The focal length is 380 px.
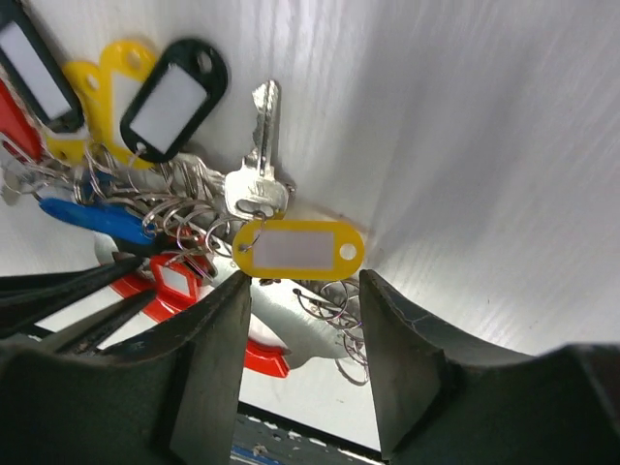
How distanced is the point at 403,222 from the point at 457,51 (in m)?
0.057

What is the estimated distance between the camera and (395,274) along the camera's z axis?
15.0 centimetres

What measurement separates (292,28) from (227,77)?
1.05 inches

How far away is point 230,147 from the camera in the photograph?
0.448 ft

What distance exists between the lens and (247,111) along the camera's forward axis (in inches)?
4.97

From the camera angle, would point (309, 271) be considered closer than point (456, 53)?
No

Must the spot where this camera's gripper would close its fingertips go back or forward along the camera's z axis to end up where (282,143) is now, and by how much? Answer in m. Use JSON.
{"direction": "back", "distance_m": 0.020}

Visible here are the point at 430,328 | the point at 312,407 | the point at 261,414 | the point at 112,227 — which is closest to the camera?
the point at 430,328

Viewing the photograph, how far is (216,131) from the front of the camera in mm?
134

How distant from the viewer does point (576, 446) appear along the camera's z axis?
0.035 m

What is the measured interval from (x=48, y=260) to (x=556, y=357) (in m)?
0.249

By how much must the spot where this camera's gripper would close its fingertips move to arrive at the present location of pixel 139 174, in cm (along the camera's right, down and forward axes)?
(-6.8, -4.1, 0.5)

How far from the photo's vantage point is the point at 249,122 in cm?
12.8

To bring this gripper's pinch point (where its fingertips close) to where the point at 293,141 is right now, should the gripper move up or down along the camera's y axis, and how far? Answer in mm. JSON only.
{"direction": "up", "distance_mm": 48}

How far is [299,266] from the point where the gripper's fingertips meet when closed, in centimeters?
1.5

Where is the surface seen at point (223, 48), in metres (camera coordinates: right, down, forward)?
(-0.027, -0.057, 0.116)

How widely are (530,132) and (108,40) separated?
5.34 inches

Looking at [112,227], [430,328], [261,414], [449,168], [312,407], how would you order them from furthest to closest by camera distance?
[261,414] → [312,407] → [112,227] → [449,168] → [430,328]

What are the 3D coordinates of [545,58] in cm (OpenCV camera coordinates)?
(6.0, -4.4, 9.5)

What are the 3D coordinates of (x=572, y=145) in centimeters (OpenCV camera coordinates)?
(7.3, -2.5, 10.5)

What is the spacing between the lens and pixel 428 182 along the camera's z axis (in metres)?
0.123

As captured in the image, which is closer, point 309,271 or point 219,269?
point 309,271

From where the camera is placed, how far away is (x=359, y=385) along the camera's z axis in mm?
202

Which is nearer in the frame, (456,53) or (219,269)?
(456,53)

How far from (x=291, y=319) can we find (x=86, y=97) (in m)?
0.127

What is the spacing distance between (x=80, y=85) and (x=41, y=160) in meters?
0.051

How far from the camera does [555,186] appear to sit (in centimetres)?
11.3
